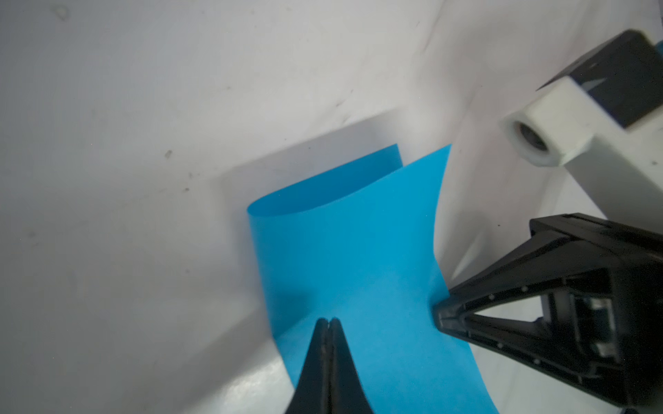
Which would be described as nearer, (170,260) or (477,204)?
(170,260)

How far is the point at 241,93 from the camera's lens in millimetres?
98

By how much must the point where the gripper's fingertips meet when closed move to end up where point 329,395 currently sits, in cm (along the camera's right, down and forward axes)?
(0.1, -0.2, -3.2)

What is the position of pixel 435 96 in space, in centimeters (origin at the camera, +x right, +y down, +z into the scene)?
(6.5, -6.0, 14.1)

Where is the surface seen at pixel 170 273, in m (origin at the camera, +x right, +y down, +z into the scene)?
(-0.061, 0.026, 0.089)

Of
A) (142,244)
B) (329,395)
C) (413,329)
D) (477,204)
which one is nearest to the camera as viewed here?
(329,395)

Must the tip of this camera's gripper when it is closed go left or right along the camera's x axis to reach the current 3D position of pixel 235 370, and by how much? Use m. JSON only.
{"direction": "left", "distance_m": 0.039}

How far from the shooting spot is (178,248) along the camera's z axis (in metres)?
0.089

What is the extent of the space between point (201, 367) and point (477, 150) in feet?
0.628

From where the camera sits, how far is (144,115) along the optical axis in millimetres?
85

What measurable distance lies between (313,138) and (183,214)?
0.204 ft

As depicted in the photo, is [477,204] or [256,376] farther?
[477,204]

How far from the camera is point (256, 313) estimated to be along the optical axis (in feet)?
0.336

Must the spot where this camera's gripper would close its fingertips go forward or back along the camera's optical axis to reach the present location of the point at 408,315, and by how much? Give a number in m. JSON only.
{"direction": "forward", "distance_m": 0.039}

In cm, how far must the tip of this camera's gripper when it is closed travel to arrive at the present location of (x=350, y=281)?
2.9

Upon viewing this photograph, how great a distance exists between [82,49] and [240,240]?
0.082 m

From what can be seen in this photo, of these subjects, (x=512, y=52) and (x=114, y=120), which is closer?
(x=114, y=120)

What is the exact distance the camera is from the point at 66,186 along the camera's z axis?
0.252 feet

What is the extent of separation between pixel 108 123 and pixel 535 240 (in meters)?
0.208

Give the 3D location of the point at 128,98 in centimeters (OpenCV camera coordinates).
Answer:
(-7.2, -3.5, 8.3)

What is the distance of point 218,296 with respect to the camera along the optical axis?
96mm

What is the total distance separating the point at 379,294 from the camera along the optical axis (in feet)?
0.408

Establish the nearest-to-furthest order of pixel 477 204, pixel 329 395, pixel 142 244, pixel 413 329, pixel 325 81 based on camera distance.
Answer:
pixel 329 395 → pixel 142 244 → pixel 325 81 → pixel 413 329 → pixel 477 204

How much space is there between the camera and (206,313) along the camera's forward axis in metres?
0.094

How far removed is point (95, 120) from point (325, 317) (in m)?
0.116

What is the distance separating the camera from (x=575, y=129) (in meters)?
0.096

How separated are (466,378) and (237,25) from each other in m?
0.226
